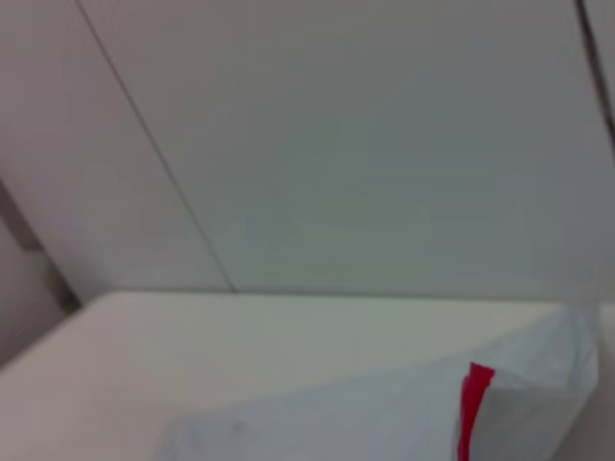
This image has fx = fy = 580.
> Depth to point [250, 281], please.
Estimated at 59.1 cm.
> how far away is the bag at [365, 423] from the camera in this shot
Around 36.7 cm.
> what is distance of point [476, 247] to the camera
The camera is 39.0 cm from point [476, 247].
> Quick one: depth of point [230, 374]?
Point [230, 374] sits about 48.5 cm away.
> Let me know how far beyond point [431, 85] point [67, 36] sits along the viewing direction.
Looks like 20.9 cm.
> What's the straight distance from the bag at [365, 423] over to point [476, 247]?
Somewhere around 13.5 cm.
